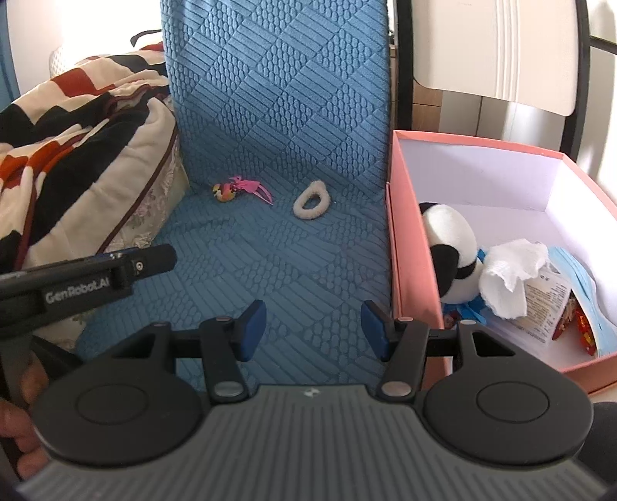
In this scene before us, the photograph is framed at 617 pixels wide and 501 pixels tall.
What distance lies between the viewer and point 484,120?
1.044m

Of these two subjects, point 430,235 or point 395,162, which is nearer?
point 430,235

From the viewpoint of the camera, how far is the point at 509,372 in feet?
0.169

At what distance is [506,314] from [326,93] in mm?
353

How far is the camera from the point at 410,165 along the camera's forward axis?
384 mm

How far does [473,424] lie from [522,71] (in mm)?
459

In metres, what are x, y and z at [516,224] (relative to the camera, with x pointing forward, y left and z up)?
(0.373, -0.323, 0.019)

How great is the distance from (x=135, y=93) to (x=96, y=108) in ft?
0.266

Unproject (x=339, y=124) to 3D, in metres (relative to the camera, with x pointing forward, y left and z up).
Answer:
(0.397, -0.037, 0.164)

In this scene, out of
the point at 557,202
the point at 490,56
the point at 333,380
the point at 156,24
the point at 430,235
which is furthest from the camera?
the point at 156,24

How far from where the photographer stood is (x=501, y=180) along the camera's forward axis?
373mm

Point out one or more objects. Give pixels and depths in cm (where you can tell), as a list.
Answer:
- beige folding chair (497,50): 27.5 cm
- panda plush (450,246): 19.3 cm
- blue face mask (579,277)
- cream fluffy hair tie (311,205)
- pink box (408,246)
- blue quilted mat (270,262): 35.6 cm

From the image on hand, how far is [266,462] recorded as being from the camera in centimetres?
3.5

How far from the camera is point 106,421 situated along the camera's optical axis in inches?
1.41

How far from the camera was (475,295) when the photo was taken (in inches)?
8.81

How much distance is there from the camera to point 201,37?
0.341 meters

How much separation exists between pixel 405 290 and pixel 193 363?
0.695ft

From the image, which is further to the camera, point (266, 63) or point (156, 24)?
point (156, 24)
